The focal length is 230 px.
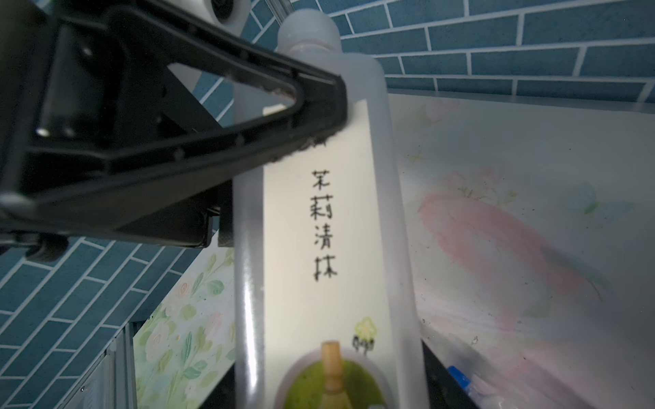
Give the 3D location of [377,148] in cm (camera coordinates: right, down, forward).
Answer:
(1.4, -2.0, 7.3)

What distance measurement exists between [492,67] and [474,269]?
281 mm

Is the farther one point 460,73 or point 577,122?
point 460,73

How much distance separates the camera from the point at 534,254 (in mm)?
230

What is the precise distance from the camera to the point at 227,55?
0.221 ft

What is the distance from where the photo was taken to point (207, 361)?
37.0cm

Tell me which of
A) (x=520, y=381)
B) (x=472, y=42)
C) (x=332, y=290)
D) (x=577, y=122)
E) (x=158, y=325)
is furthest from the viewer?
(x=158, y=325)

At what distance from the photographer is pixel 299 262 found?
0.064 meters

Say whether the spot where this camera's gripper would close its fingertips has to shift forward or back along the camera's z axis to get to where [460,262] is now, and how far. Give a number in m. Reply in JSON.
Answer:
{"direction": "forward", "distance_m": 0.164}

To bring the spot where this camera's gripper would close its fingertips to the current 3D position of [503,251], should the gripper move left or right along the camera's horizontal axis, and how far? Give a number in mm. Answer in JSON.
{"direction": "right", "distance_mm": 180}

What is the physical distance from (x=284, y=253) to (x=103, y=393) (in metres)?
0.679

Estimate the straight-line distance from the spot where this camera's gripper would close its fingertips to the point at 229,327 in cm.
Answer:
35.3

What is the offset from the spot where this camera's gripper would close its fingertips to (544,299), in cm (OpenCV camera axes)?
(19.5, 2.2, 11.6)

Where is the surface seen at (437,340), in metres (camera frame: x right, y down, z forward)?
(0.106, 0.120, 0.235)

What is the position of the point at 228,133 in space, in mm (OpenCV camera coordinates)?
(-28, -21, 63)

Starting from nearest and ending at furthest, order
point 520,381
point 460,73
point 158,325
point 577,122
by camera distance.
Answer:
point 520,381 < point 577,122 < point 460,73 < point 158,325

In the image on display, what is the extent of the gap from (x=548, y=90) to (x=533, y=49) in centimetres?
6.0

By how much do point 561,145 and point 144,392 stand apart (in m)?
0.718

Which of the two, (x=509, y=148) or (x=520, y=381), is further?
(x=509, y=148)

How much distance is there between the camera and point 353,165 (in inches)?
2.81

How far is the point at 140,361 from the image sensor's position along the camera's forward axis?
0.455m

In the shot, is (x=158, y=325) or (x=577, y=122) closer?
(x=577, y=122)

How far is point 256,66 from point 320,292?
64 mm

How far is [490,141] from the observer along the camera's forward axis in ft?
1.008

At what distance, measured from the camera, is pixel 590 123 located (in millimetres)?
260

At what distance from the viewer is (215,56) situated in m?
0.066

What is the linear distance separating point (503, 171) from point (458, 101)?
0.476 ft
